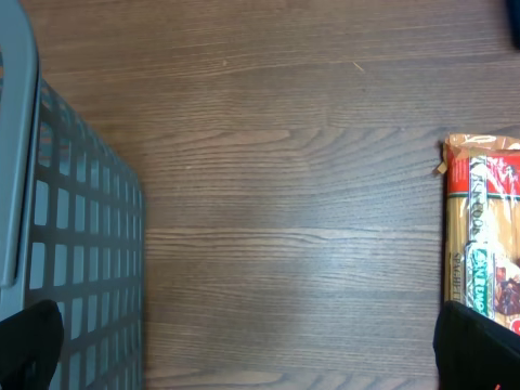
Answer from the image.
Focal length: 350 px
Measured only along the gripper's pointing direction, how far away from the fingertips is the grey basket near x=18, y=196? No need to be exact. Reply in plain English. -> The grey basket near x=18, y=196 lies ahead of the gripper tips, along the gripper axis, by 3in.
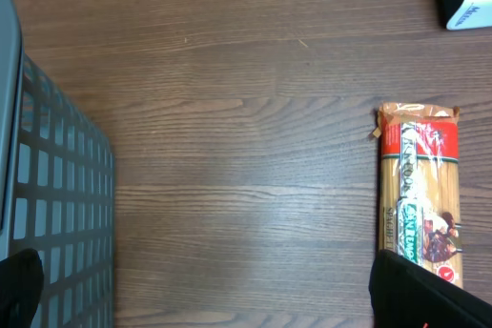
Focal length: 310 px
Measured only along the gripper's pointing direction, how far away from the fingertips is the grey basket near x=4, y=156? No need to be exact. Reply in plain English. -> The grey basket near x=4, y=156 lies ahead of the gripper tips, along the gripper axis, by 3in.
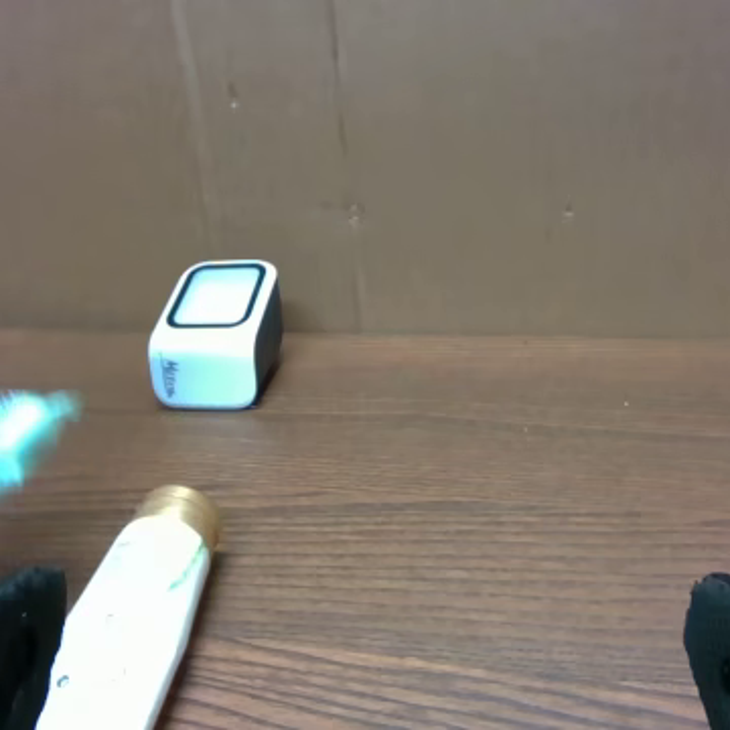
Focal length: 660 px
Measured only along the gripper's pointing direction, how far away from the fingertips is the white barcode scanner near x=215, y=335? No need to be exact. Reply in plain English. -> The white barcode scanner near x=215, y=335 lies ahead of the gripper tips, along the gripper axis, by 16in.
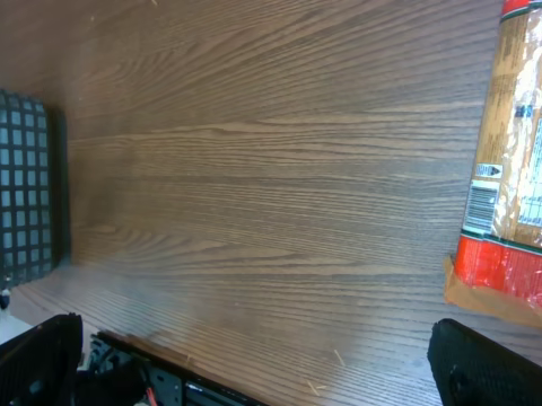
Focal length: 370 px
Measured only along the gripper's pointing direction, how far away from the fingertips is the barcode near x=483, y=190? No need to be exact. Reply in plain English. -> The barcode near x=483, y=190 lies ahead of the gripper tips, along the gripper axis, by 8in.
